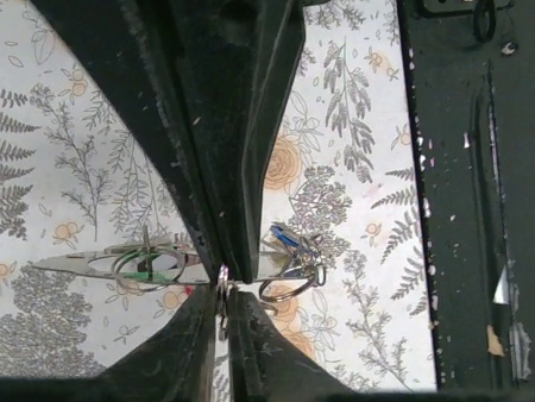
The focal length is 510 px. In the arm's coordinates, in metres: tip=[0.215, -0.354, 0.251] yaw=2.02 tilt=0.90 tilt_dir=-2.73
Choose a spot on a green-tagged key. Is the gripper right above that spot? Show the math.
Green-tagged key: at (134, 265)
Spot straight below the gripper: (212, 270)
Offset right in the picture ≈ -0.058 m
Offset up in the picture ≈ 0.004 m
Picture right, in the arm's axes = (cos(yaw), sin(yaw)) = (cos(2.02), sin(2.02)) = (-0.434, 0.901)
Picture up, in the arm's axes = (-sin(yaw), cos(yaw)) = (-0.901, -0.434)
Move = offset right × picture right + offset up × picture up = -0.058 × (-0.434, 0.901) + 0.004 × (-0.901, -0.434) = (0.022, -0.054) m
New position = tip + move = (0.215, -0.354) + (0.022, -0.054) = (0.237, -0.408) m
Length of the move = √(0.022² + (-0.054)²) = 0.058 m
Lined up (within 0.02 m)? 0.058 ≥ 0.02, so no
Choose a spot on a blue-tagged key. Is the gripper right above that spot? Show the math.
Blue-tagged key: at (283, 240)
Spot straight below the gripper: (212, 270)
Offset right in the picture ≈ 0.053 m
Offset up in the picture ≈ 0.023 m
Picture right, in the arm's axes = (cos(yaw), sin(yaw)) = (cos(2.02), sin(2.02)) = (-0.434, 0.901)
Picture up, in the arm's axes = (-sin(yaw), cos(yaw)) = (-0.901, -0.434)
Move = offset right × picture right + offset up × picture up = 0.053 × (-0.434, 0.901) + 0.023 × (-0.901, -0.434) = (-0.044, 0.038) m
New position = tip + move = (0.215, -0.354) + (-0.044, 0.038) = (0.171, -0.316) m
Length of the move = √((-0.044)² + 0.038²) = 0.058 m
Lined up (within 0.02 m)? 0.058 ≥ 0.02, so no
